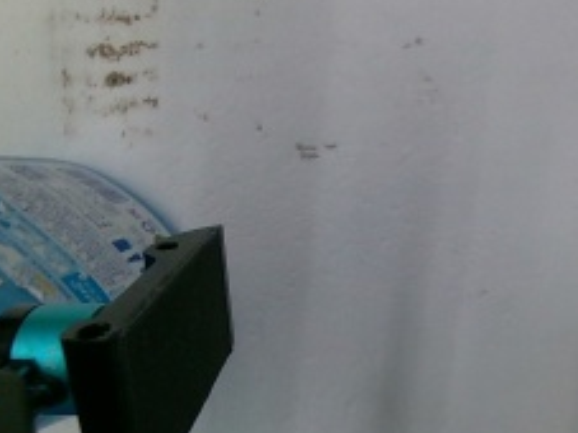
**Question:** From the camera, how far is pixel (406,11) in mm?
**Answer:** I'd estimate 213 millimeters.

**Question:** What's the straight distance from pixel (485,378) over to pixel (131,194) in mm?
**Answer:** Roughly 166 millimeters in a straight line.

**Question:** I'm checking: pixel (485,378) further than 100 millimeters from the camera?
**Answer:** yes

**Question:** What distance separates pixel (187,199) from pixel (520,39) in mm?
**Answer:** About 148 millimeters apart.

**Question:** Distance of pixel (528,230) relative to pixel (406,11) in mm?
**Answer:** Looks like 99 millimeters.

